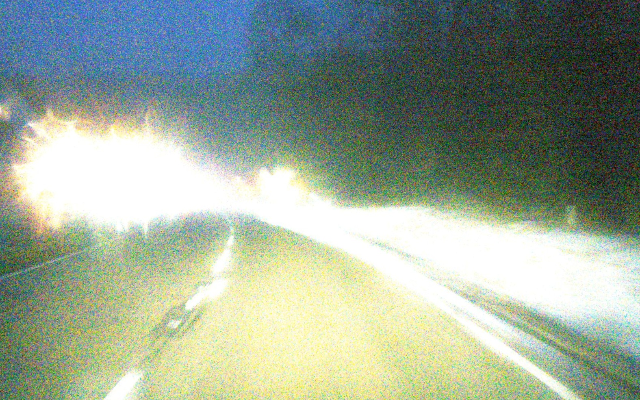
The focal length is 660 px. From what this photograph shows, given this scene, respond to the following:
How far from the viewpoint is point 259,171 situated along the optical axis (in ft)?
188

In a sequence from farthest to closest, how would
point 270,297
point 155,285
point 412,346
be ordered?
point 155,285 > point 270,297 > point 412,346

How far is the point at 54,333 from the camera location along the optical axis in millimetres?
7130

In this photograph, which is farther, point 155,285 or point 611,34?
point 611,34

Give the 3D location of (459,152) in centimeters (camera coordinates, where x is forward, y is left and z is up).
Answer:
(2818, -599, 193)

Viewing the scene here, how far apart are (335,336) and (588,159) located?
35.5 feet

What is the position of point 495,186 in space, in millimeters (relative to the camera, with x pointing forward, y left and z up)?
(23655, -6312, 473)

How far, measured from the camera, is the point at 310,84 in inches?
2003

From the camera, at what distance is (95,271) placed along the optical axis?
12734 millimetres

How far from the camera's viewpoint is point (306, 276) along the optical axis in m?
12.3

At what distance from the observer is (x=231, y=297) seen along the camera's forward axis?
991 cm

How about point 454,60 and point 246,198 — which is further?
point 246,198

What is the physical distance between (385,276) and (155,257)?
19.2 feet

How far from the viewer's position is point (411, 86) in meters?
30.3

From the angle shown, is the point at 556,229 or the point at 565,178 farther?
the point at 565,178

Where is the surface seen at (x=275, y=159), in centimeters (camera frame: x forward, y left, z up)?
(5736, 387, 334)

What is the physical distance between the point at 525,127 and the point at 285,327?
13880 mm

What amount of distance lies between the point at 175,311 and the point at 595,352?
17.1 ft

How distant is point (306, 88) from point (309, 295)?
132ft

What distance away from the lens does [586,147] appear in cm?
1795

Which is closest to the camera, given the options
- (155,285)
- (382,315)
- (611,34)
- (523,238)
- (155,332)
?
(155,332)

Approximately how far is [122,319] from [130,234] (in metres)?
15.6

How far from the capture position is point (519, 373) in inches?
236
